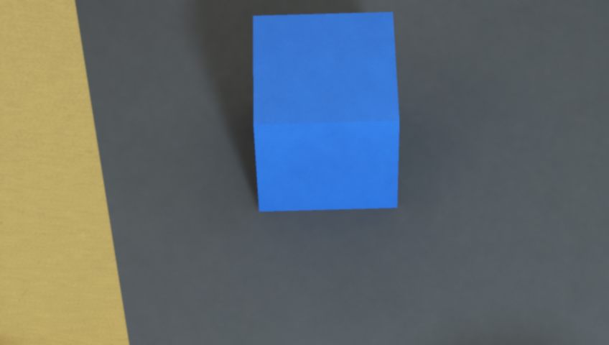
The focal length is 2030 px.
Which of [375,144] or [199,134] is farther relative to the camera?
[199,134]

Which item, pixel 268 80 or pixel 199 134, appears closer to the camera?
pixel 268 80

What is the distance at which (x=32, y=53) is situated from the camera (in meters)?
1.917

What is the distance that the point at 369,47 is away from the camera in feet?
2.064

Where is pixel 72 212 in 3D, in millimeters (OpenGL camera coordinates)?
(-205, -35, -1802)

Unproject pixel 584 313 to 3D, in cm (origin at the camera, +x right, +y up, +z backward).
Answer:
(8.5, -4.3, -62.0)

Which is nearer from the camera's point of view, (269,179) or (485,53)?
(269,179)

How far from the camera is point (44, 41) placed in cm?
192.6

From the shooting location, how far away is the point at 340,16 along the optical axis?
63.7 cm

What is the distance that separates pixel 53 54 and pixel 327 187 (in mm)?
1307

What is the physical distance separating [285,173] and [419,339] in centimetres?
6.6

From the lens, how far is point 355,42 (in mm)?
630

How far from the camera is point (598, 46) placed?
0.685 metres

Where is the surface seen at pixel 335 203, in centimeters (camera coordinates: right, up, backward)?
(1.0, -1.0, -64.3)

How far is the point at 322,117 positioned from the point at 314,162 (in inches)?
0.78

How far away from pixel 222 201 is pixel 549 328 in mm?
112

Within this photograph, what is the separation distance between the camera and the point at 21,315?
1.737 m

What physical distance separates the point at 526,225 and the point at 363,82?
0.071 metres

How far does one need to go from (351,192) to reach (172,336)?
0.239 ft

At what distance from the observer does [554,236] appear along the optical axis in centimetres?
63.8

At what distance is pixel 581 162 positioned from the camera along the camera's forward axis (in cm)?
65.5
